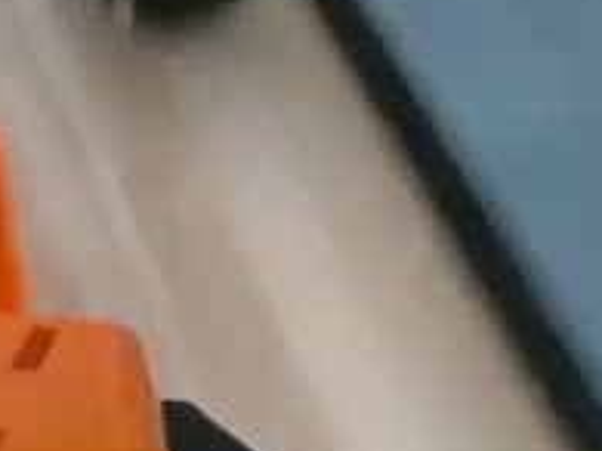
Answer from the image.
Q: please estimate depth for the point at (541, 372)
A: 19.4 in.
Q: Find the depth of the point at (307, 32).
A: 23.0 in.
Q: Which of the point at (387, 446) and the point at (424, 29) is at the front, depth-wise?
A: The point at (387, 446).
Q: What is the depth value of the point at (115, 84)?
A: 20.8 in.
Q: What's the depth to the point at (501, 159)?
A: 72.3 in.
Q: The point at (578, 152) — depth?
A: 74.6 in.
